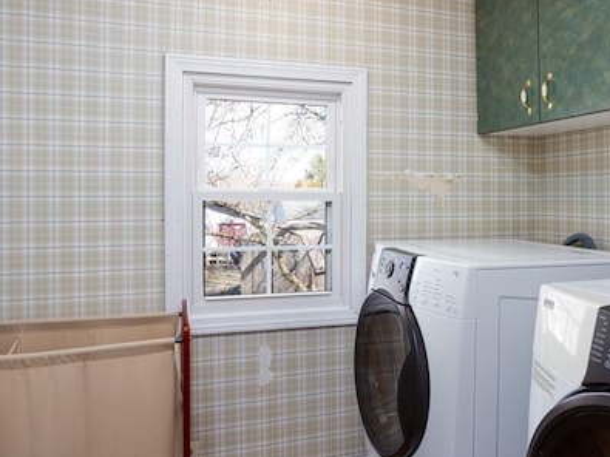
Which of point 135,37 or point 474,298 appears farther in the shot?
point 135,37

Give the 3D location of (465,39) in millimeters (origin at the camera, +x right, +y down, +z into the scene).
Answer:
(770, -906, 2242)

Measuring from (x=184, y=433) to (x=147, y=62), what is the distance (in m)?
1.36

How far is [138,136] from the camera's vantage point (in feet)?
6.42

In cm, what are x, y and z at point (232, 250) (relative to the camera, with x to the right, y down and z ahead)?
(-30, 9, 214)

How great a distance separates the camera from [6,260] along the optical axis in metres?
1.90

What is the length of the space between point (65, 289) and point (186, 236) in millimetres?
472

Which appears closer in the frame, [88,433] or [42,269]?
[88,433]

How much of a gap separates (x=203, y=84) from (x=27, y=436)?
1.34m

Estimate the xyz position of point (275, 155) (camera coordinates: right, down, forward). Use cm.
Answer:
(-12, -33, 216)

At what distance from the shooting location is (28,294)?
192 cm

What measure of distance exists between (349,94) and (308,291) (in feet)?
2.93

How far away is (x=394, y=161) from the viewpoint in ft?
7.17

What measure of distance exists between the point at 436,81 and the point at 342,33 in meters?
0.50

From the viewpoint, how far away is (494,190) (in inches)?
91.1

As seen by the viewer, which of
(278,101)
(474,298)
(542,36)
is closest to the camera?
(474,298)

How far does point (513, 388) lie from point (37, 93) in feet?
6.31

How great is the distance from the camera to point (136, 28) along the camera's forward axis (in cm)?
193

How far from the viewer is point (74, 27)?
189cm

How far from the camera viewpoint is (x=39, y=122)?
6.18 ft

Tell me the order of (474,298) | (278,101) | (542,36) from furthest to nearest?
(278,101)
(542,36)
(474,298)

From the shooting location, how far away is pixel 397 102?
217 cm
